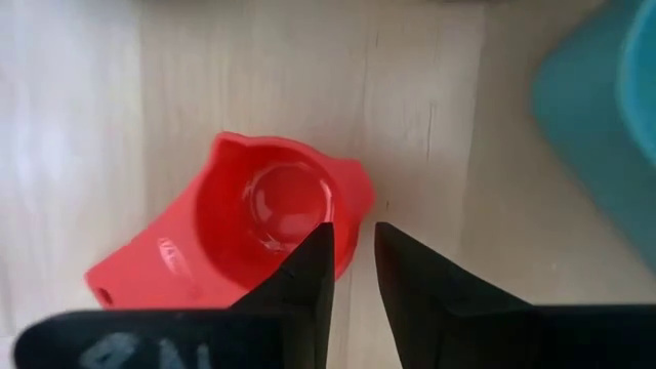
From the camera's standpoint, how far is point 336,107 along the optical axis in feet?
0.452

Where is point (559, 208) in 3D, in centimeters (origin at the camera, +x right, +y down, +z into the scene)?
(9.9, 1.0, 14.2)

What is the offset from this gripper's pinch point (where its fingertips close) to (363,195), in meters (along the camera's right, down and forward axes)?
(0.004, -0.014, 0.026)

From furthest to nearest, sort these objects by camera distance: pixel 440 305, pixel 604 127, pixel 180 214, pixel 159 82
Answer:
pixel 159 82 → pixel 180 214 → pixel 604 127 → pixel 440 305

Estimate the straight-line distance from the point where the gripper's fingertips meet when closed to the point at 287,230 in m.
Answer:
0.037

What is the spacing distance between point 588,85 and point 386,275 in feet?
0.254

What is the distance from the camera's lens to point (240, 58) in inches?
5.35

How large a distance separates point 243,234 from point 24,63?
11.8 cm

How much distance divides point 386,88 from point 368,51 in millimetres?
16

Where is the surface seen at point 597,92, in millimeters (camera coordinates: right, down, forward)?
(72, -25, 89)

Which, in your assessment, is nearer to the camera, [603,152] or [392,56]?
[603,152]

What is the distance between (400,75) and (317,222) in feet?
0.225

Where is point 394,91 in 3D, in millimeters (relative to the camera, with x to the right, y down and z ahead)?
(27, -38, 136)

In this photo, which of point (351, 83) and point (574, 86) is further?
point (351, 83)

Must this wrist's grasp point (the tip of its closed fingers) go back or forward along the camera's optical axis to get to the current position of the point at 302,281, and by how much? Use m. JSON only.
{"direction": "back", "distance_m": 0.043}

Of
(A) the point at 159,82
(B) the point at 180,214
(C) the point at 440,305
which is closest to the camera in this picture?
(C) the point at 440,305

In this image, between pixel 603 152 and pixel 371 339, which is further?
pixel 371 339

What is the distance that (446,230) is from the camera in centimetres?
14.4

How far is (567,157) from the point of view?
127 millimetres

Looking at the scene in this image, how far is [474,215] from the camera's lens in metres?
0.143

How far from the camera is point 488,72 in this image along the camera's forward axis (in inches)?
5.30

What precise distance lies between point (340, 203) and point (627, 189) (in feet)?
0.299

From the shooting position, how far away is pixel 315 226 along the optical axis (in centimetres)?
13.4

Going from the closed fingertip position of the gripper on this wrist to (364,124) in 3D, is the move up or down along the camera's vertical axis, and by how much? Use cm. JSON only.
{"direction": "up", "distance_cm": 4.3}

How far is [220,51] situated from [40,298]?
0.460 feet

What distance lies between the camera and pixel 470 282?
6.6 cm

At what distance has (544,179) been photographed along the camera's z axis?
140 mm
